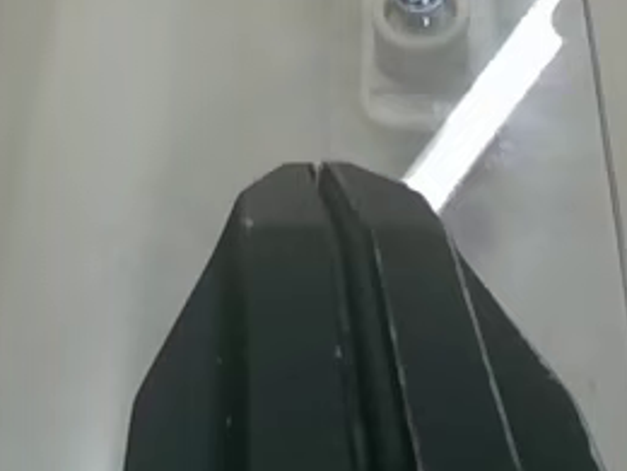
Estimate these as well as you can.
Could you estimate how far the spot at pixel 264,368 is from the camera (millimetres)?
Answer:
65 mm
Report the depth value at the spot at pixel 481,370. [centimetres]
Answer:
6.7 cm
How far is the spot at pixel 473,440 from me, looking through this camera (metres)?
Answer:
0.062 m
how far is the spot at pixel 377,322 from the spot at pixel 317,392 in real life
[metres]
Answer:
0.008 m
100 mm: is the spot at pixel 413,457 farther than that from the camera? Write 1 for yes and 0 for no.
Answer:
0
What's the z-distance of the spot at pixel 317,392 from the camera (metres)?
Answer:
0.064 m
